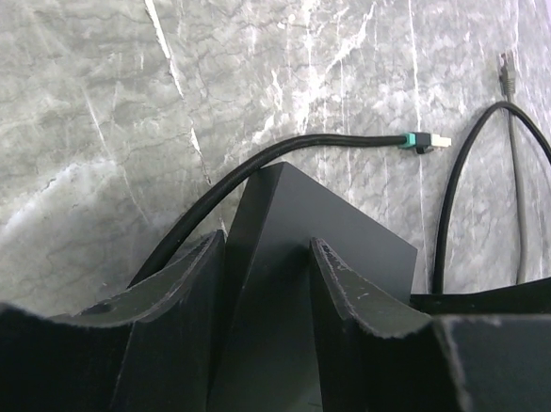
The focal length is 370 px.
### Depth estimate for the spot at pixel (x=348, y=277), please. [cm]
About 10.0 centimetres

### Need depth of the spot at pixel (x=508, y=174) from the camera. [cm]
About 35.0 centimetres

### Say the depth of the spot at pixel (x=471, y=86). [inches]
About 12.7 inches

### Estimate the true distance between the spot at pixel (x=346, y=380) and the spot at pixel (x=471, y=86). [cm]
About 33.3 centimetres

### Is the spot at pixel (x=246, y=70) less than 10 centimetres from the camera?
Nope

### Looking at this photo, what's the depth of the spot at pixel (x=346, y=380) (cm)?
About 6.7 centimetres

